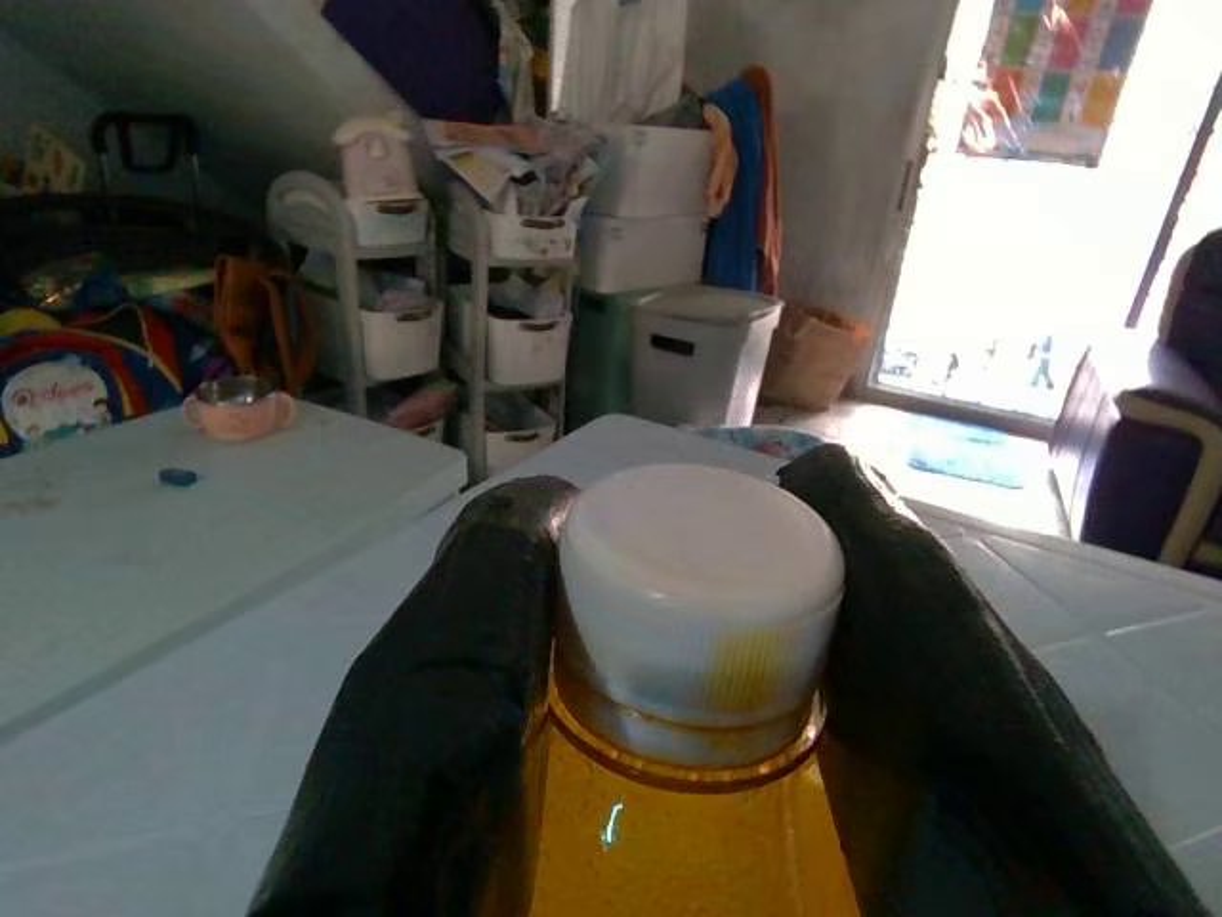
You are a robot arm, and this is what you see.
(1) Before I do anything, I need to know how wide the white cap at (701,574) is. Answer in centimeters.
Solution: The physical width of the white cap at (701,574) comes out to 2.4 cm.
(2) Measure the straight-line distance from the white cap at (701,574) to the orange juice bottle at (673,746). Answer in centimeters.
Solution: The vector from the white cap at (701,574) to the orange juice bottle at (673,746) has a length of 1.7 cm.
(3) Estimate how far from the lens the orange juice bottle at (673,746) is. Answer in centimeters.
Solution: The depth of the orange juice bottle at (673,746) is 7.1 cm.
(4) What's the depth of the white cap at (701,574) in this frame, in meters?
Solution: Looking through the camera, the white cap at (701,574) is about 0.067 m away.
